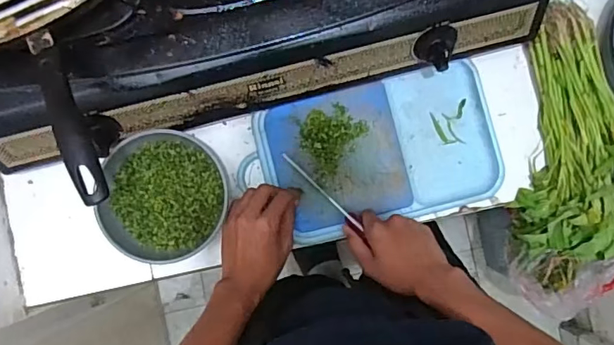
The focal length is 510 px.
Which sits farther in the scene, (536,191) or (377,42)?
(536,191)

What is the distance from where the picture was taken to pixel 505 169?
693 mm

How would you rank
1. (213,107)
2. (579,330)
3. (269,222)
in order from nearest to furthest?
(269,222) < (213,107) < (579,330)

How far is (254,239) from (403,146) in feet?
0.80

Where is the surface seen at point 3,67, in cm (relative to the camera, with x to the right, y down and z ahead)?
(-35.3, -12.1, 59.3)

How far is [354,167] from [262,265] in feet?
0.60

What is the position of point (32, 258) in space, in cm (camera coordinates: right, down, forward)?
(-37.2, 11.6, 69.2)

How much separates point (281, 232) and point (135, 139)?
0.22 metres

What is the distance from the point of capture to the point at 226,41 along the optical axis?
578 mm

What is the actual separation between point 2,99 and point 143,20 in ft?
0.65

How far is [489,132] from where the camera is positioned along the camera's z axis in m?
0.67

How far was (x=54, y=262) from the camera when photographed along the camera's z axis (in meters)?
0.70

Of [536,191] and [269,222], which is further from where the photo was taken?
[536,191]

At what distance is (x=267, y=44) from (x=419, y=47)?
0.19 meters

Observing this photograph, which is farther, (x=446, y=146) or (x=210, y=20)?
(x=446, y=146)

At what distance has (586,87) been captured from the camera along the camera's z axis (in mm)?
648

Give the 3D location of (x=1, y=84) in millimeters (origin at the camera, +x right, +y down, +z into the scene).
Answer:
(-357, -102, 597)

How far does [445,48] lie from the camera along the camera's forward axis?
1.960 ft

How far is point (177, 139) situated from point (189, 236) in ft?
0.40

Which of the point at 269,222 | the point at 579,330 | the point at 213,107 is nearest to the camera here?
the point at 269,222

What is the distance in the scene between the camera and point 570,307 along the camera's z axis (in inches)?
43.42

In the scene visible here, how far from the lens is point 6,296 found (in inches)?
25.68

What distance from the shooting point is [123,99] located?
1.922 ft
